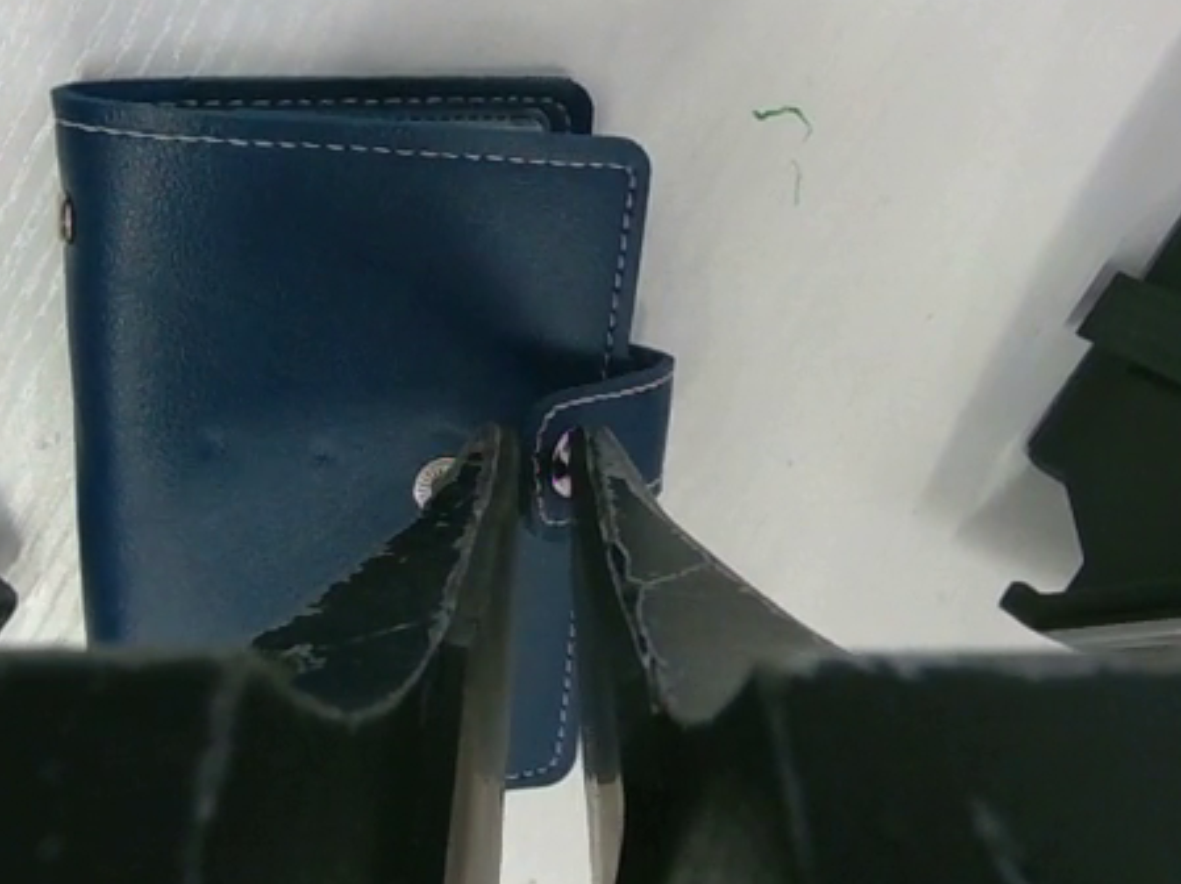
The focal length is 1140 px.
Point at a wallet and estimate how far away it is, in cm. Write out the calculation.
Pixel: (351, 251)
Edge pixels: (77, 434), (664, 429)
Span in pixels = √((664 − 77)² + (434 − 429)²) = 587 px
Actual span ≈ 8.1 cm
Depth = focal length × actual span / span in pixels = 1140 × 8.1 / 587 = 15.7 cm
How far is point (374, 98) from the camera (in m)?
0.159
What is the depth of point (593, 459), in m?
0.130
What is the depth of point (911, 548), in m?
0.223
